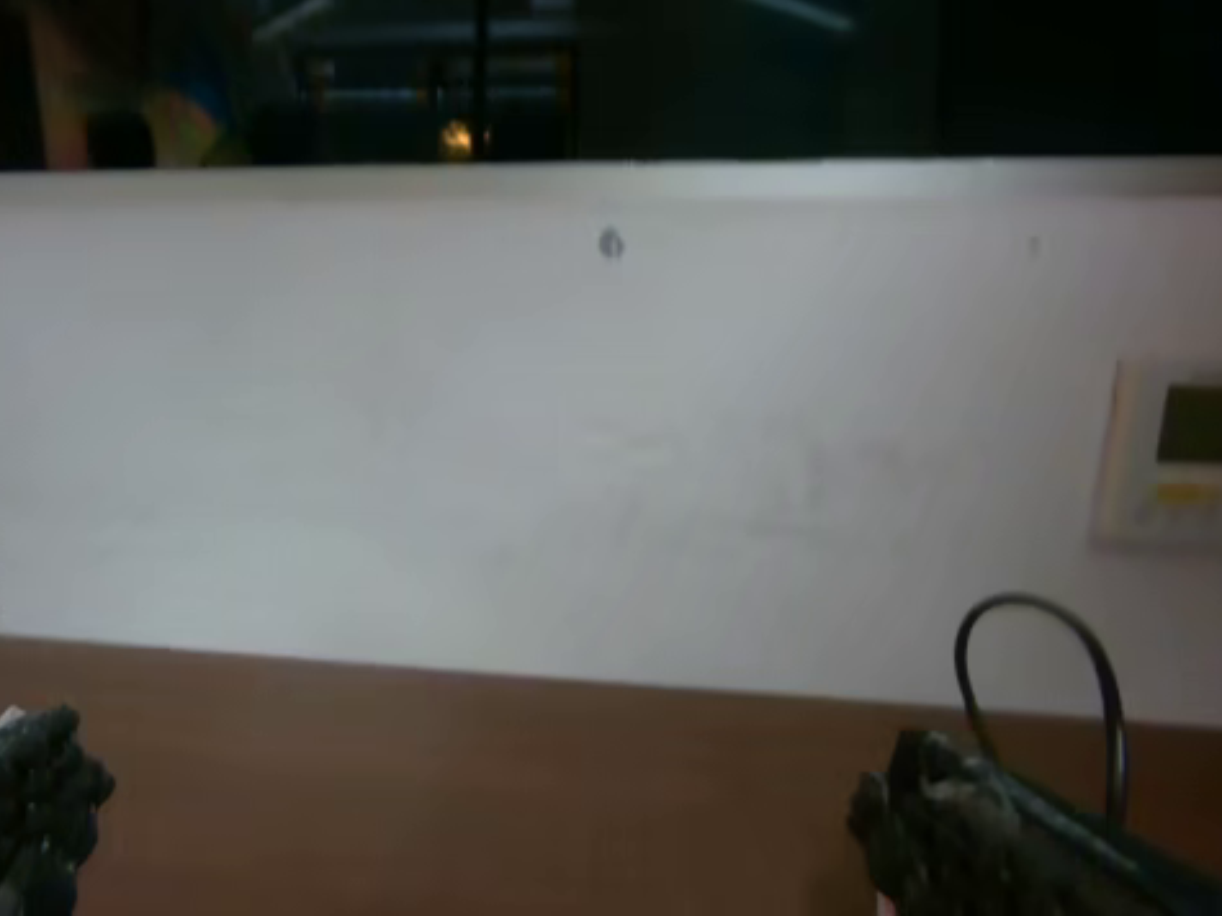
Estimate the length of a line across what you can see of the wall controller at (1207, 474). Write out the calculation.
Real size ≈ 12.2 cm
Edge pixels: (1205, 543), (1212, 363)
Size in pixels = sqrt((1212 - 1205)^2 + (543 - 363)^2) = 180 px
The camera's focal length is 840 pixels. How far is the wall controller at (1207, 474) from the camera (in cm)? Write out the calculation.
Depth = focal length * real size / size in pixels = 840 * 12.2 / 180 = 56.9 cm
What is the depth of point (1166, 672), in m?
0.593
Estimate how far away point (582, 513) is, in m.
0.633
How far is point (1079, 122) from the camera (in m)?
0.565
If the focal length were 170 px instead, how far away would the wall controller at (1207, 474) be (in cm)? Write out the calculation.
Depth = focal length * real size / size in pixels = 170 * 12.2 / 180 = 11.5 cm
